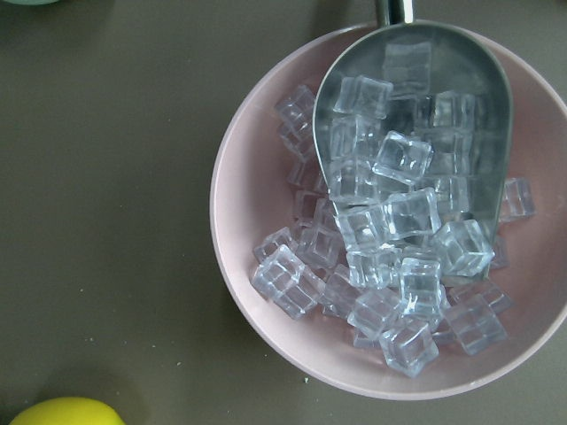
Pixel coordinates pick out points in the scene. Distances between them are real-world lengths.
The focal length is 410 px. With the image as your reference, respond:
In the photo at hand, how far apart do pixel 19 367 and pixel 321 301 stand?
257 millimetres

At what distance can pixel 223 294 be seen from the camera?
12.51 inches

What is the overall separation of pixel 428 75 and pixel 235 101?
0.519ft

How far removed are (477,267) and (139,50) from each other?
29.8cm

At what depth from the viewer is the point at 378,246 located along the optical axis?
22.5 centimetres

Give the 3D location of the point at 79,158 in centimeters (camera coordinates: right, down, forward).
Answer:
(-16.8, -4.3, 33.4)

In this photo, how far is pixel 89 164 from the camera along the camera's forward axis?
0.334m

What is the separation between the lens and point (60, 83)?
340mm

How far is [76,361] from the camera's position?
0.325 m

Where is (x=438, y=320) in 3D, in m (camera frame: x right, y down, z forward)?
(0.088, 0.063, 0.235)

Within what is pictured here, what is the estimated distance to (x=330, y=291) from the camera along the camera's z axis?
0.254m

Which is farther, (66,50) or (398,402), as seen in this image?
(66,50)

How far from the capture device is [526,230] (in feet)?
0.821

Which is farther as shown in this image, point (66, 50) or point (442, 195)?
point (66, 50)

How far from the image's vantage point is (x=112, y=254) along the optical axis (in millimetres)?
328

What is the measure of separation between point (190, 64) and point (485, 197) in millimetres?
242

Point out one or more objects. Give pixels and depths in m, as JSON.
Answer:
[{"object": "pink ice bowl", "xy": [235, 204], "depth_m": 0.245}]

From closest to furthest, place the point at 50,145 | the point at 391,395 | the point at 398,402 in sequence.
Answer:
the point at 391,395, the point at 398,402, the point at 50,145
